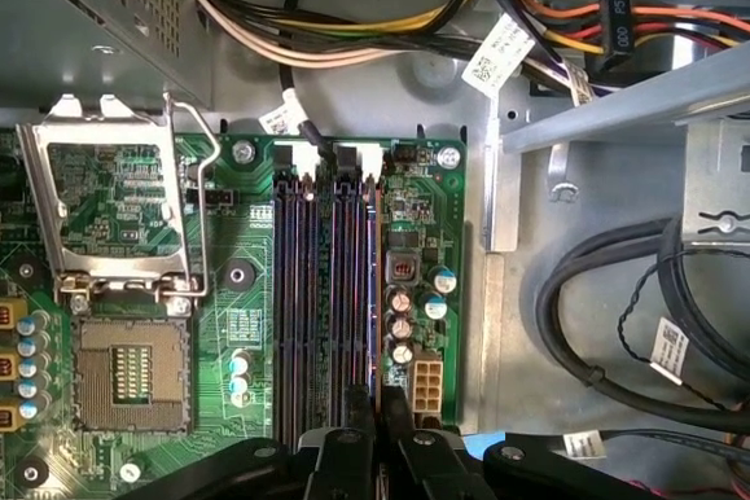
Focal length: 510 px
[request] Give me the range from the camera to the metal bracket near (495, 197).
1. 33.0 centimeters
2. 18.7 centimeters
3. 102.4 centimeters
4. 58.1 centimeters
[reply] 2
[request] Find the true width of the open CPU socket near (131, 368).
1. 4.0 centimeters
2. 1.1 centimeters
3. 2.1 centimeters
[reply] 1
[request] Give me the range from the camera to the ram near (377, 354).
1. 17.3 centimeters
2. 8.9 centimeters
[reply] 1
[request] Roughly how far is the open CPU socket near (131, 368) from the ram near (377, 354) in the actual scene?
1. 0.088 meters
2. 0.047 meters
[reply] 1
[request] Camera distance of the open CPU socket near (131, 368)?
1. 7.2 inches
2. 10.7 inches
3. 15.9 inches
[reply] 1
